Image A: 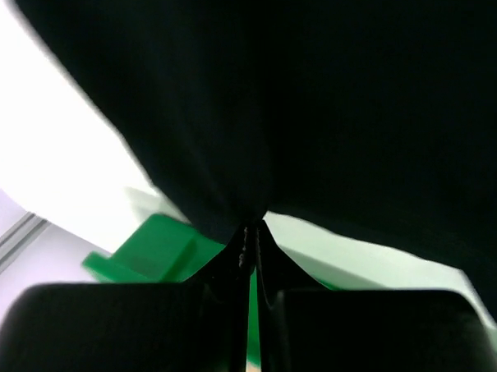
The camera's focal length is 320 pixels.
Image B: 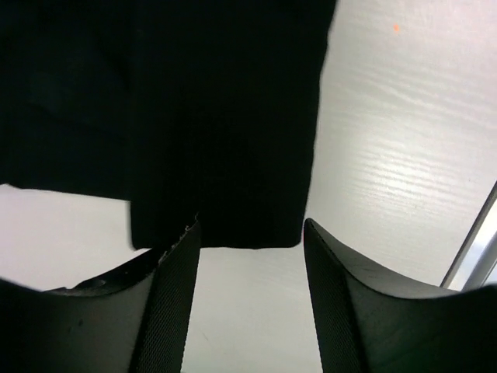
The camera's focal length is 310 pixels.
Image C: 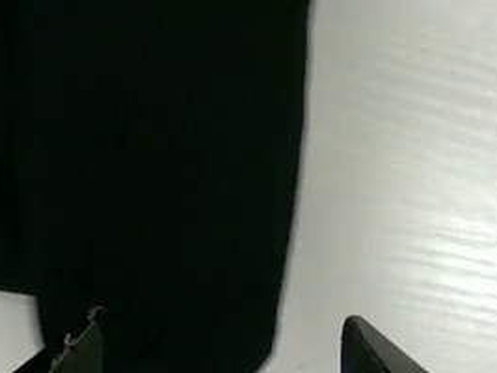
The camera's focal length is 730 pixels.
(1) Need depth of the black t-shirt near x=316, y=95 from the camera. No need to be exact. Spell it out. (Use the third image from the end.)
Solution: Ten centimetres.
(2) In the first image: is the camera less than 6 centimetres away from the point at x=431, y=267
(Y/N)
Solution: N.
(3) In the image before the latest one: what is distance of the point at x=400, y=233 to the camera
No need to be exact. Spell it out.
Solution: Twenty centimetres.
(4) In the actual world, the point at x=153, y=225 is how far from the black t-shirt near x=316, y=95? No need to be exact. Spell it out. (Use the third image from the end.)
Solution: Eighteen centimetres.
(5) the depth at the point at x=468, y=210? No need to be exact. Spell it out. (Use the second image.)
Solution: Nineteen centimetres.
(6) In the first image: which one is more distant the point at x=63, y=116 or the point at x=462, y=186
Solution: The point at x=63, y=116.
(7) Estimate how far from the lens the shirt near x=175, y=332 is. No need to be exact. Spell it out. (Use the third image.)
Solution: Twenty-four centimetres.
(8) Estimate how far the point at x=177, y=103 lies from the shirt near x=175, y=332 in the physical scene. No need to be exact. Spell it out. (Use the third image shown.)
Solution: Seven centimetres.
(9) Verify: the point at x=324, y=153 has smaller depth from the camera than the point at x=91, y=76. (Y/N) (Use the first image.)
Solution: Y.
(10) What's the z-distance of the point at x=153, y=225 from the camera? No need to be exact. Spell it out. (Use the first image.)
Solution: Twenty-four centimetres.
